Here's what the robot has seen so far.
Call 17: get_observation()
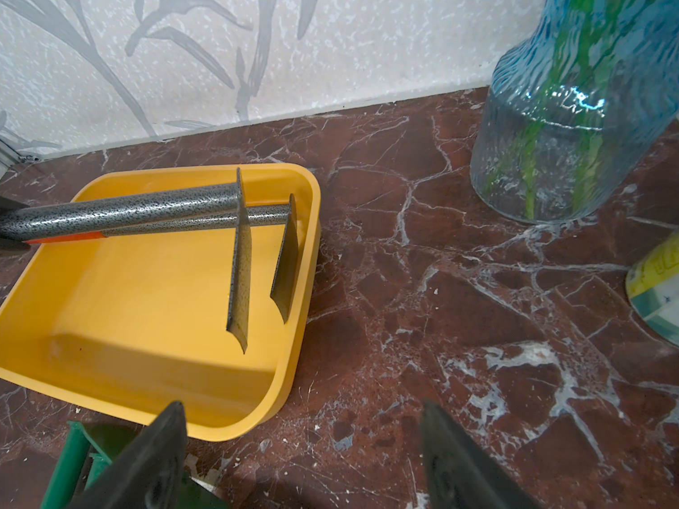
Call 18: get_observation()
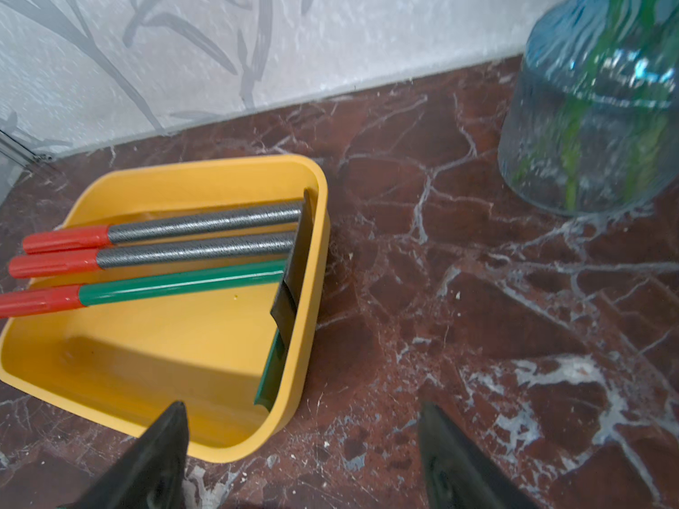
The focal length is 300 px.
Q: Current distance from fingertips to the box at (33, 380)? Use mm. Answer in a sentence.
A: That's about 352 mm.
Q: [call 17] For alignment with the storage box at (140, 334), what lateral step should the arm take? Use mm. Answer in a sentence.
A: It's 192 mm to the left.
